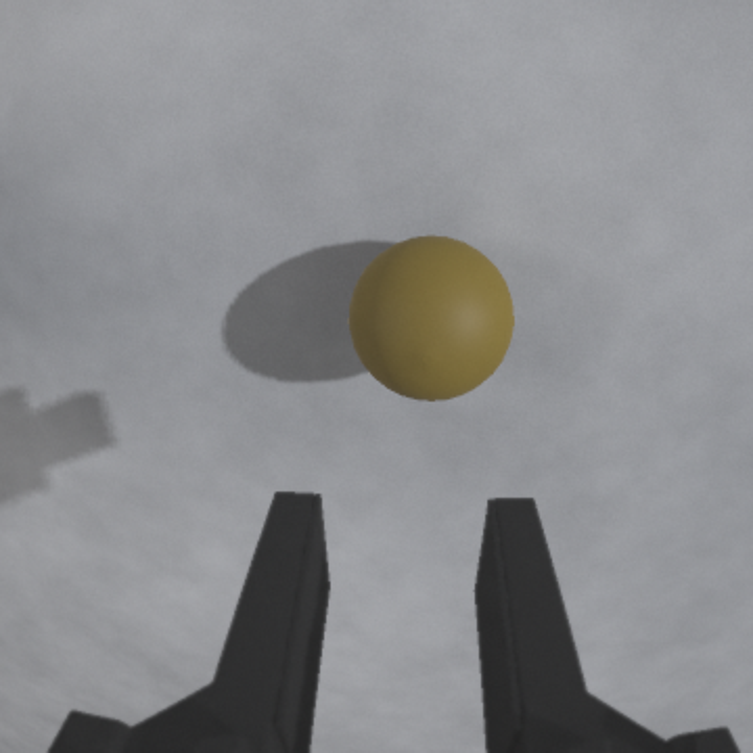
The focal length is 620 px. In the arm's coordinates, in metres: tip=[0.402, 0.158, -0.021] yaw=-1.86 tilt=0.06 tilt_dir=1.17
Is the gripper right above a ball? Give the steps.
Ball: pixel (431, 318)
Spot straight below the gripper: (422, 372)
Gap right in the image ≈ 0.002 m
Gap up in the image ≈ 0.013 m
Image right, in the arm's axes = (cos(yaw), sin(yaw)) = (cos(-1.86), sin(-1.86)) = (-0.285, -0.958)
Image up, in the arm's axes = (-sin(yaw), cos(yaw)) = (0.958, -0.285)
Move = gap right × image right + gap up × image up = 0.002 × (-0.285, -0.958) + 0.013 × (0.958, -0.285) = (0.012, -0.006) m
Goal = tip + move = (0.402, 0.158) + (0.012, -0.006) = (0.414, 0.152) m
Length of the move = √(0.012² + (-0.006)²) = 0.013 m
Lined up (within 0.02 m)? 0.013 < 0.02, so yes
